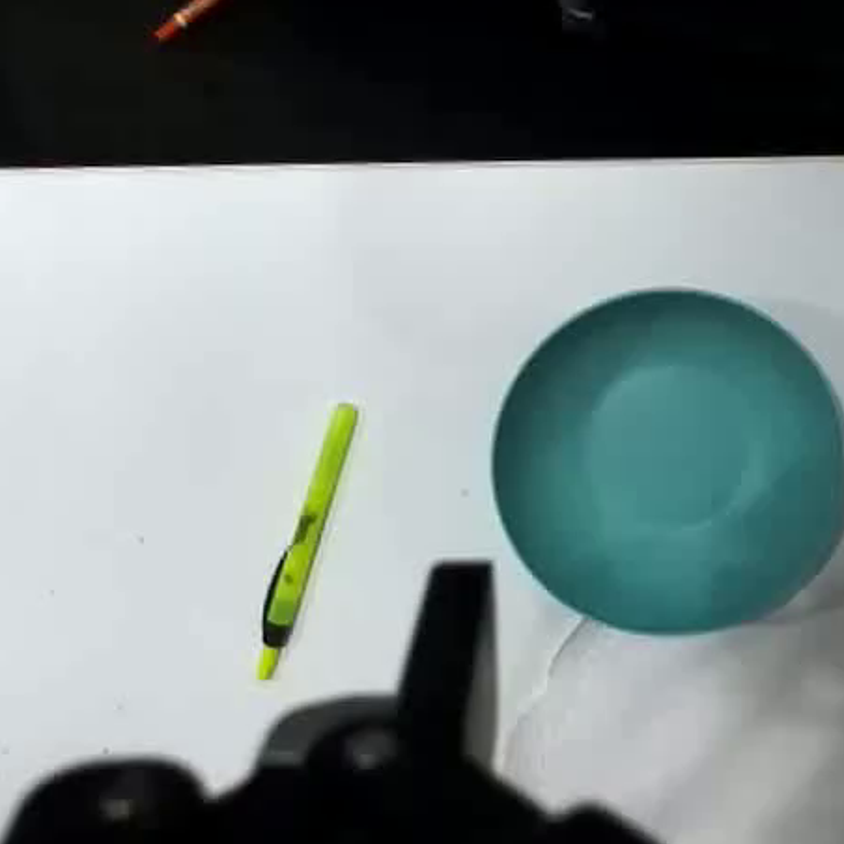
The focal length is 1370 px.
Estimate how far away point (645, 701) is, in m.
0.75
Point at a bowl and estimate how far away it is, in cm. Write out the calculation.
Position in the image: (671, 434)
Edges: (673, 290), (673, 632)
Span in the image = 632 - 290 = 342 px
Real span ≈ 17.4 cm
Distance = focal length × real span / span in the image = 1370 × 17.4 / 342 = 69.7 cm
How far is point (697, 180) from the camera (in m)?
0.71
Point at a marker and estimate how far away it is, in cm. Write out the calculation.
Position in the image: (288, 579)
Edges: (258, 676), (345, 404)
Span in the image = √((345 - 258)² + (676 - 404)²) = 286 px
Real span ≈ 15.6 cm
Distance = focal length × real span / span in the image = 1370 × 15.6 / 286 = 74.7 cm
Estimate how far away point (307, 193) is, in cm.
70.4
